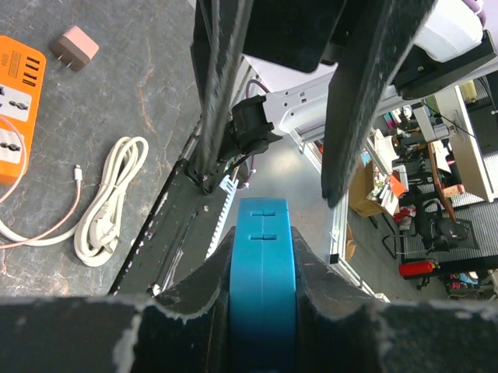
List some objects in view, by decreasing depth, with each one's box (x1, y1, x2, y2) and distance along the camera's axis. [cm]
red fire extinguisher: [399, 260, 437, 277], 379.5 cm
black office chair: [382, 186, 480, 254], 358.5 cm
cardboard box: [443, 184, 465, 198], 341.6 cm
pink charger: [50, 26, 100, 71], 43.5 cm

